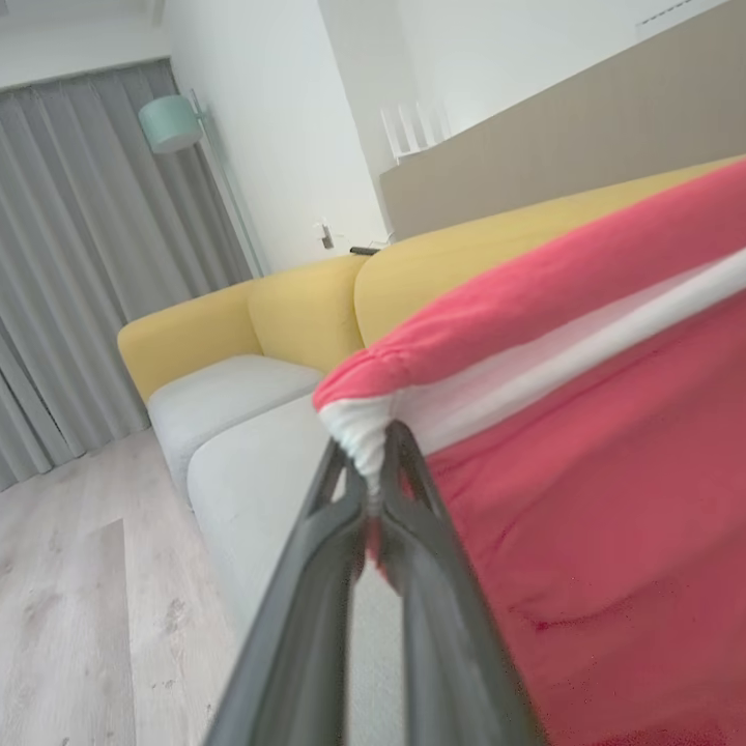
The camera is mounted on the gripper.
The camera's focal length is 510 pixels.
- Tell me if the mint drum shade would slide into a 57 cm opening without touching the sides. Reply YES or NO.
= YES
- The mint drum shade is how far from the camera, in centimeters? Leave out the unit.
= 255
